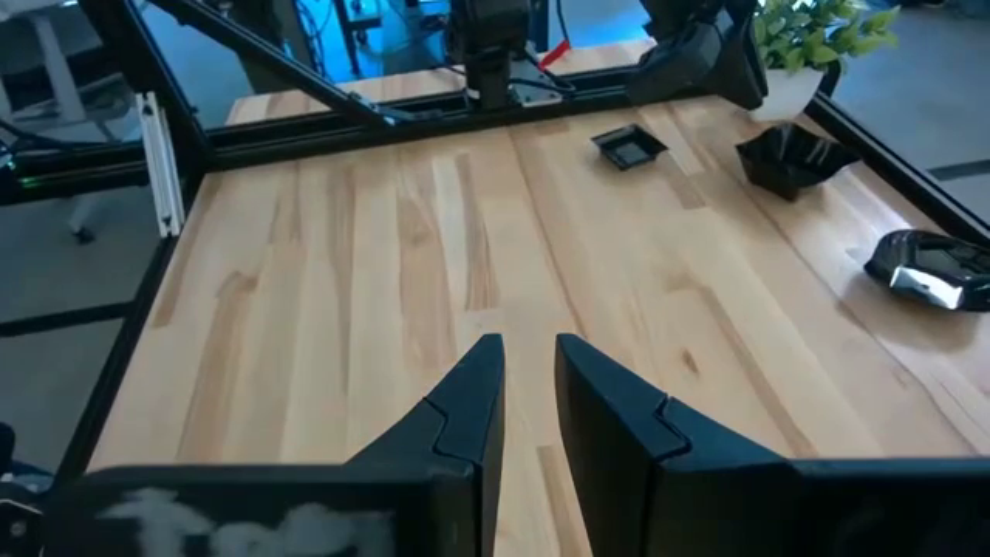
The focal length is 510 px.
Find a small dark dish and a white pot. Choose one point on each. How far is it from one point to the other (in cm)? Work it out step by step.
Small dark dish: pixel (792, 160), depth ≈ 51.7 cm
White pot: pixel (792, 87), depth ≈ 54.1 cm
Offset in the image plane ≈ 8.5 cm
Depth offset = 54.1 - 51.7 = 2.4 cm
Straight-line distance = sqrt(offset in the image plane^2 + depth offset^2) = sqrt(8.5^2 + 2.4^2) = 8.8 cm
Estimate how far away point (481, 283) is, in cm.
45.1
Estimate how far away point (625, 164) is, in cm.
53.8
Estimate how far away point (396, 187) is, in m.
0.558
